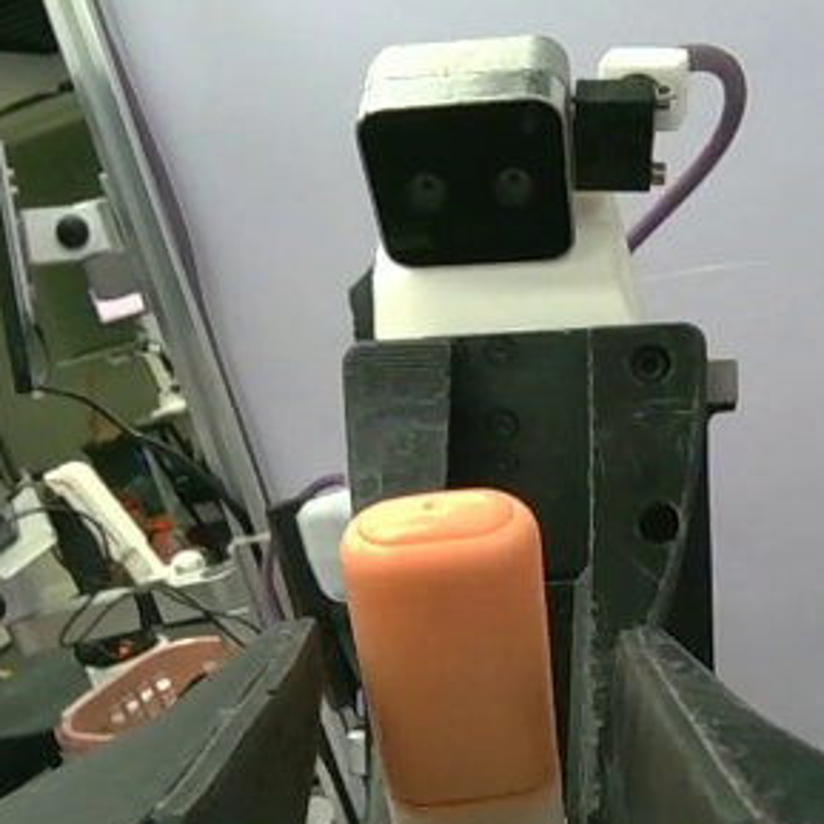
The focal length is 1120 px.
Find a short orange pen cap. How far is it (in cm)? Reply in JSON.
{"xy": [443, 568], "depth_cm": 13.2}
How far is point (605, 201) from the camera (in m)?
0.244
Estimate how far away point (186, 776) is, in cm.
9.1
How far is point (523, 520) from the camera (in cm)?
13.6
